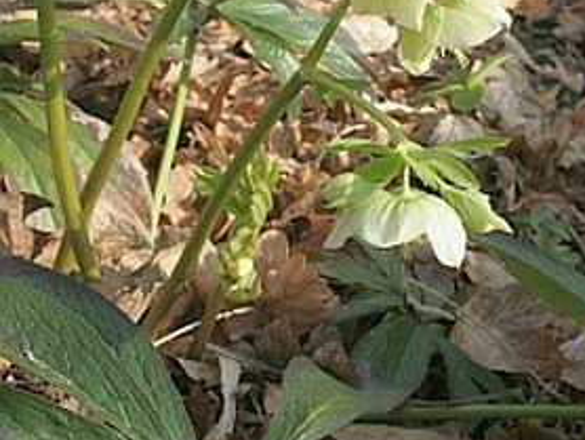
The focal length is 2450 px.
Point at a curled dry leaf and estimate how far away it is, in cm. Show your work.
Pixel: (291, 285)
Endpoints: (261, 234), (316, 325)
Apparent size = √((316 - 261)² + (325 - 234)²) = 106 px
Physical size ≈ 5.2 cm
Depth = focal length · physical size / apparent size = 2450 · 5.2 / 106 = 120.2 cm
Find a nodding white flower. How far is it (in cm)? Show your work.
Pixel: (402, 224)
Endpoints: (339, 217), (464, 230)
Apparent size = √((464 - 339)² + (230 - 217)²) = 126 px
Physical size ≈ 5.0 cm
Depth = focal length · physical size / apparent size = 2450 · 5.0 / 126 = 97.2 cm
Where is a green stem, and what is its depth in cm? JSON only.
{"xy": [158, 49], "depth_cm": 105.2}
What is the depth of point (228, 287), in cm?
113.3
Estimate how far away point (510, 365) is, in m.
1.186
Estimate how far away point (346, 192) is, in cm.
98.9
